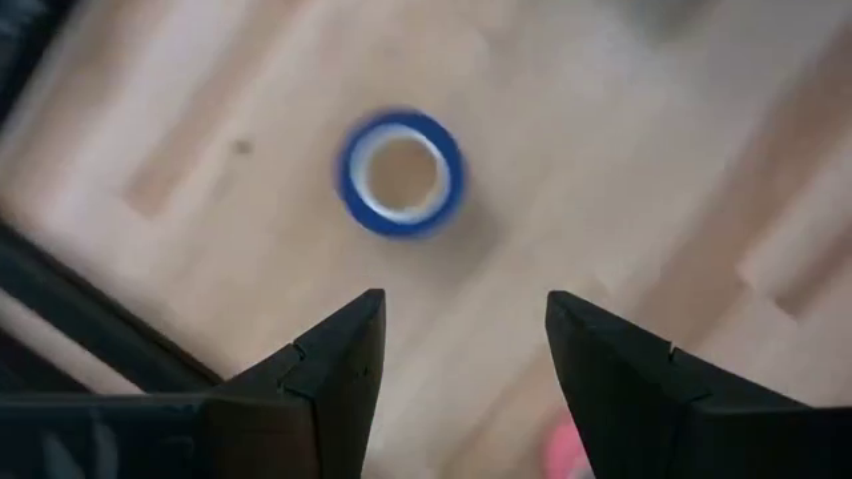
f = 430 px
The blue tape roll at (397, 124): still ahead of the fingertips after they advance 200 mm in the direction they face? No.
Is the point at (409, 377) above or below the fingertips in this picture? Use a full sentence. In the picture, the point at (409, 377) is below the fingertips.
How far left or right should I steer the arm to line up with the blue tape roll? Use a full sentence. The lateral offset of the blue tape roll from the gripper fingertips is 25 mm to the left.
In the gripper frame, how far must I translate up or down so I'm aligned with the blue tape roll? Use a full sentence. Relative to where the jaws point in the wrist view, the blue tape roll is 39 mm up.
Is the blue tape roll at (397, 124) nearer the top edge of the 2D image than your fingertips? Yes.
